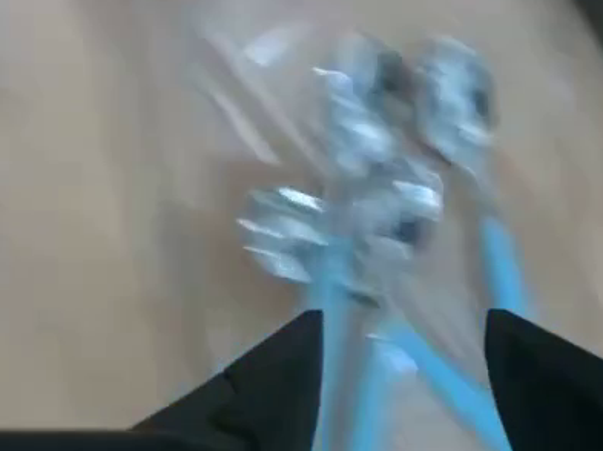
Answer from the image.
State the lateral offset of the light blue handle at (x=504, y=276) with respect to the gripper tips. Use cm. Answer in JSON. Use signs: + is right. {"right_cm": 4.8}
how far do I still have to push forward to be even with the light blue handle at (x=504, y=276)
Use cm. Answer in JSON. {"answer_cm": 8.8}
